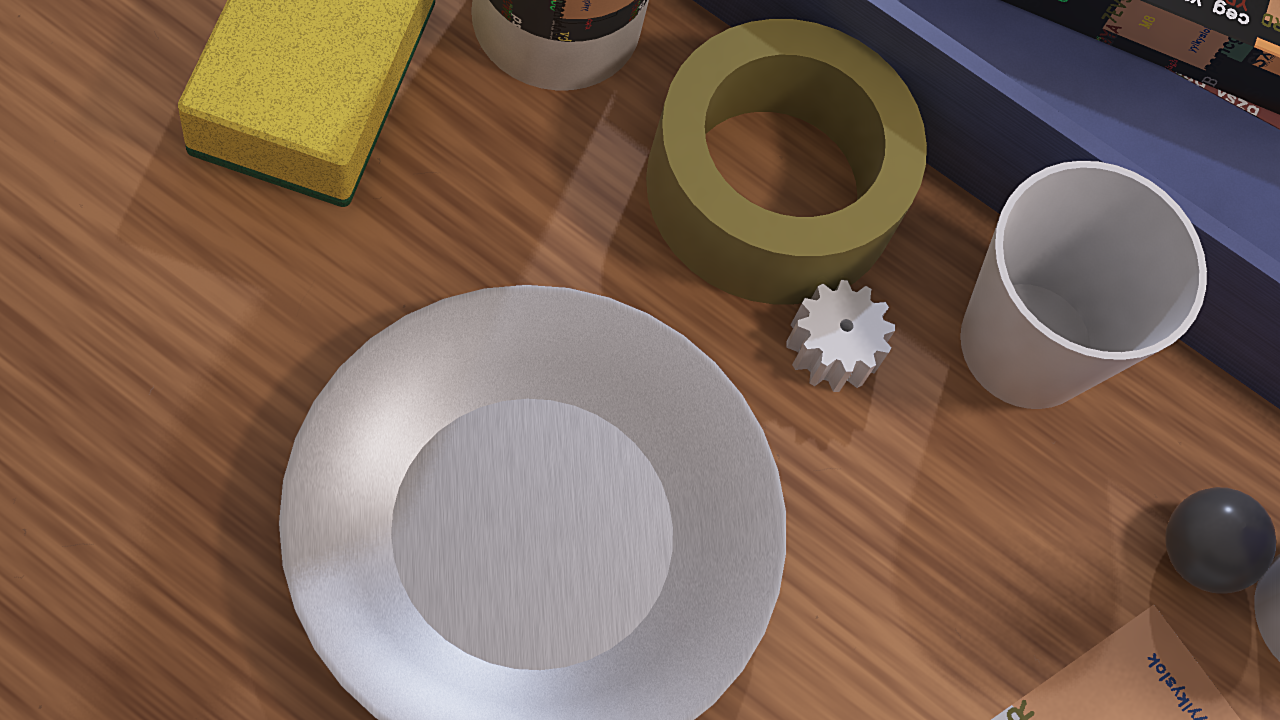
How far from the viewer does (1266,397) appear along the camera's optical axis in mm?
792

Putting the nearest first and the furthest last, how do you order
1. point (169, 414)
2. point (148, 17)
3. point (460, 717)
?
point (460, 717) < point (169, 414) < point (148, 17)

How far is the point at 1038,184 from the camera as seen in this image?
721 millimetres

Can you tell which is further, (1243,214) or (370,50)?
(1243,214)

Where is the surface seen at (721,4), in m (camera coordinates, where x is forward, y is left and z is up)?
(0.820, -0.036, 0.159)

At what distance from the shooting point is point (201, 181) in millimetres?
765

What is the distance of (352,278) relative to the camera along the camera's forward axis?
29.82 inches

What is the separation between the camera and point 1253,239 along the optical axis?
0.82m

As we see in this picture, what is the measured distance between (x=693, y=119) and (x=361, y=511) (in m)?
0.21

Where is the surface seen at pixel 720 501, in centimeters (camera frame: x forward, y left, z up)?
(72.9, -3.2, -5.6)

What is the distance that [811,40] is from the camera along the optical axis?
30.49 inches

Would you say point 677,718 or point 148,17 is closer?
point 677,718

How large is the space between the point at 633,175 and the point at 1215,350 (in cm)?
26.1

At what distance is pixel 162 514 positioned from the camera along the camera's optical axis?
2.328ft

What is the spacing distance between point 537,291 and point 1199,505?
0.28 m

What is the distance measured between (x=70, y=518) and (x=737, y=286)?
283 millimetres

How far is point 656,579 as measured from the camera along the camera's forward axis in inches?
28.44

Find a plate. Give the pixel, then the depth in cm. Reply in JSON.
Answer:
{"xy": [532, 515], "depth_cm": 72.5}
